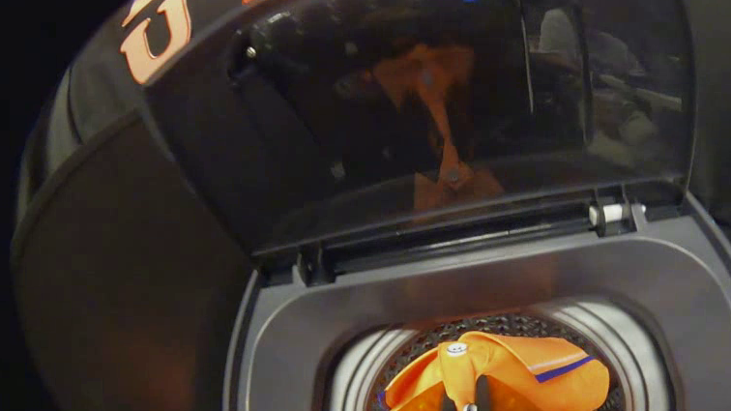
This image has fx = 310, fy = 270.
When you look at this photo, can you tell me which of the two, the spot at pixel [579, 109] or the spot at pixel [330, 344], is positioned farther away from the camera that took it?
The spot at pixel [330, 344]
Is a lid hinge in the frame?
Yes
